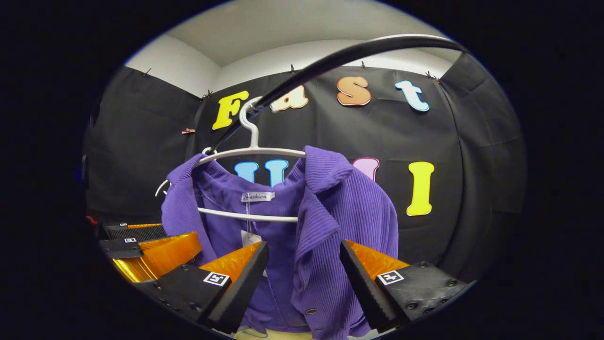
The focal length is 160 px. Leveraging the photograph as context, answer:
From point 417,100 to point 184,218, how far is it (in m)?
1.072

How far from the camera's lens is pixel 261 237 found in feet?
0.636

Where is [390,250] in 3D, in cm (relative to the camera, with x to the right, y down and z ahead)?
(11.7, 11.7, 15.3)

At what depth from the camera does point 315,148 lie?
7.60 inches

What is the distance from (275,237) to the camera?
0.620 ft

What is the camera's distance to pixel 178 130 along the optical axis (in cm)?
76.4

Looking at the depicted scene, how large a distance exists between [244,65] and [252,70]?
0.283m

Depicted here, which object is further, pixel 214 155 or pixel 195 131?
pixel 195 131

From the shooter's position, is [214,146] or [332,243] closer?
[332,243]

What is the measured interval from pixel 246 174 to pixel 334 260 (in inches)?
27.99

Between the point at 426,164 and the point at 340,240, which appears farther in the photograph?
the point at 426,164

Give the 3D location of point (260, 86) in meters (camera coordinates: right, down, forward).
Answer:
(-0.286, -0.666, 0.823)

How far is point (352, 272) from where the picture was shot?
0.293 ft

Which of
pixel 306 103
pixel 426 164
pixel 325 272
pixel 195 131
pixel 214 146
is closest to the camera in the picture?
pixel 325 272

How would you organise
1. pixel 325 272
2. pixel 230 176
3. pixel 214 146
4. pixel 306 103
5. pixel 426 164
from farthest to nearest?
pixel 306 103
pixel 426 164
pixel 214 146
pixel 230 176
pixel 325 272

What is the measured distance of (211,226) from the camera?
0.689 ft

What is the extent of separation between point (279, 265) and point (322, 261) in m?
0.078

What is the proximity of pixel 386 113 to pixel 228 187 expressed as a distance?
0.786 m

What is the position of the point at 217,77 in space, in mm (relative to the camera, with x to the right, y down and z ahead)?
(-1208, -1552, 1429)

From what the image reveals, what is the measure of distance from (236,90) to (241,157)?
608mm

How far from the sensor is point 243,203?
21.1 centimetres

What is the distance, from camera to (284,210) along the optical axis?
0.195 meters

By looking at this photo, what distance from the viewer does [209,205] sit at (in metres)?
0.209
